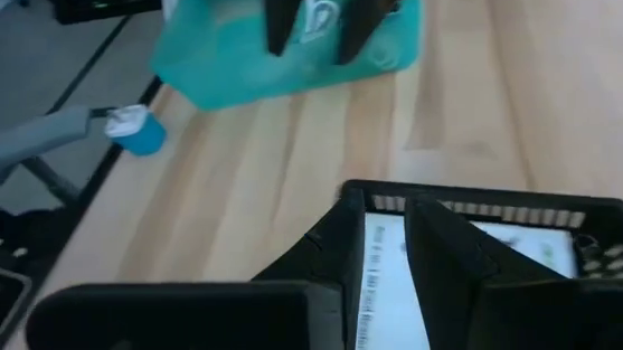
How far is it from the fingertips to the black basket at [595, 217]?
[1] 14.2 centimetres
[2] 30.4 centimetres
1
